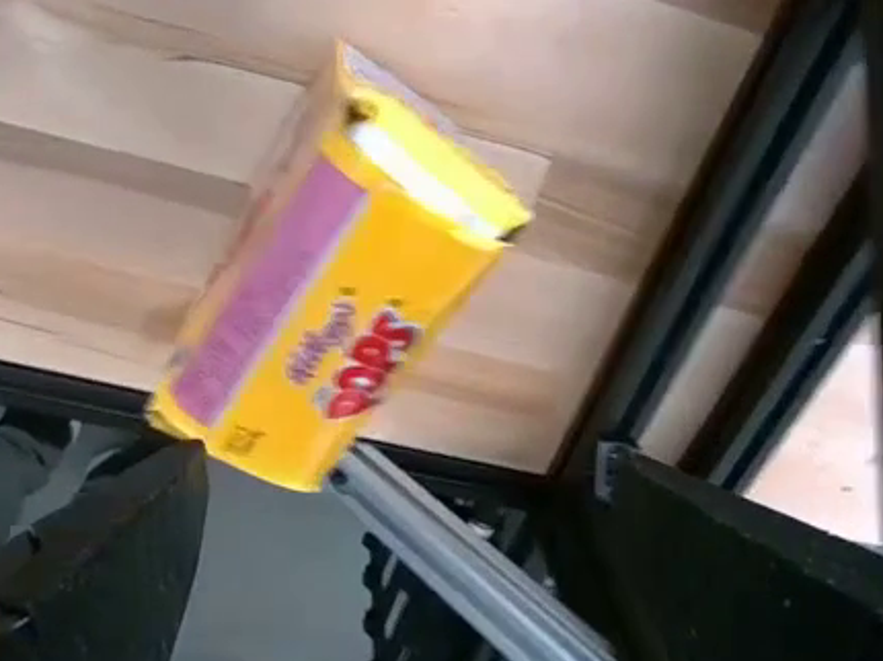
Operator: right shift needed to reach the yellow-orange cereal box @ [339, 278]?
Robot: no
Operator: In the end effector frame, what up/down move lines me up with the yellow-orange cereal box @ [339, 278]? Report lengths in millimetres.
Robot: 31 mm up
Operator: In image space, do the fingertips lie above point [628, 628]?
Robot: yes
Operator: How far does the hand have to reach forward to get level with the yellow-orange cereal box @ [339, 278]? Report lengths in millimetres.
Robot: approx. 15 mm
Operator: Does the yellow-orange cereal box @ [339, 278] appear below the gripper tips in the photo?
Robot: no
